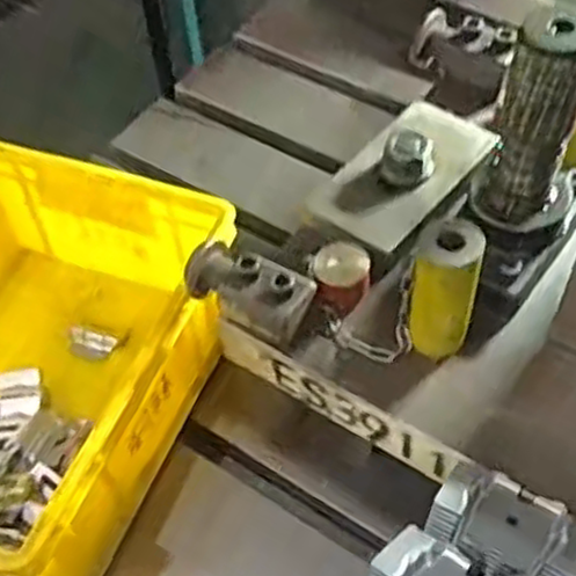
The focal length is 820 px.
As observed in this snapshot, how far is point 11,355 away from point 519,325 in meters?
0.468

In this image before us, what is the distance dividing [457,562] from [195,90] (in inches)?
26.07

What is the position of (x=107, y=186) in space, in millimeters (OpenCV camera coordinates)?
(-153, -83, 718)

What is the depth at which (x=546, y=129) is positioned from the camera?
20.76 inches

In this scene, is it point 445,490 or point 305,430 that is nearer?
point 445,490

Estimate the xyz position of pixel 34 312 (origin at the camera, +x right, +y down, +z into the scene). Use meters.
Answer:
(-0.245, 0.025, 0.796)

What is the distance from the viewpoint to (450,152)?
678 millimetres

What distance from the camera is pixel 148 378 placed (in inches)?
23.25

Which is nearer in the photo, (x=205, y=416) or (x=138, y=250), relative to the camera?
(x=205, y=416)

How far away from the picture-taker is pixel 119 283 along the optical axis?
32.04 inches

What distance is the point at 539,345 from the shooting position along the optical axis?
565mm

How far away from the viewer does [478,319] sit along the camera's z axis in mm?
582

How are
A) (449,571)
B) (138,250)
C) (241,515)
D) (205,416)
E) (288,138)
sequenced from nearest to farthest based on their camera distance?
(449,571), (241,515), (205,416), (138,250), (288,138)

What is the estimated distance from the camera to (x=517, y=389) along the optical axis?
545 mm

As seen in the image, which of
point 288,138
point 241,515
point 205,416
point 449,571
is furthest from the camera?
point 288,138

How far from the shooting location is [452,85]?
0.770 m

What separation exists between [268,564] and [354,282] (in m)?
0.231

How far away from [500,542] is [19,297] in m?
0.524

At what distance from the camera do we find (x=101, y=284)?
0.815m

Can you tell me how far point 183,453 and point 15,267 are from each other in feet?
0.907

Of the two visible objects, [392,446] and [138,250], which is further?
[138,250]

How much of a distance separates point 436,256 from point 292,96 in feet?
1.568

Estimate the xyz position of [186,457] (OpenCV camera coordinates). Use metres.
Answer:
(-0.085, 0.142, 0.671)
